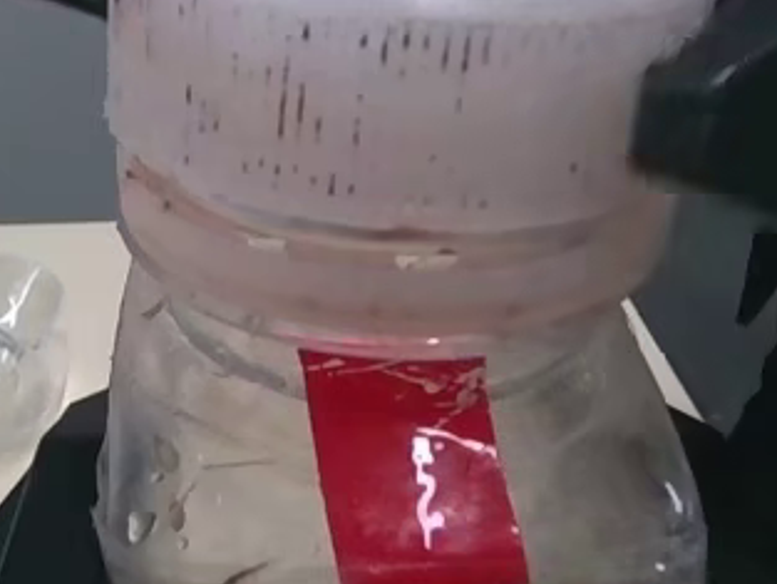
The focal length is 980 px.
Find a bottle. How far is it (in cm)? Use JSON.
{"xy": [403, 535], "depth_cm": 5.9}
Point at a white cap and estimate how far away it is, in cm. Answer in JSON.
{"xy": [321, 75], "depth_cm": 5.4}
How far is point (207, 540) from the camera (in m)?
0.061
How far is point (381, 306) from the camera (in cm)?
5.8
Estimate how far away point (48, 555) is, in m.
0.066
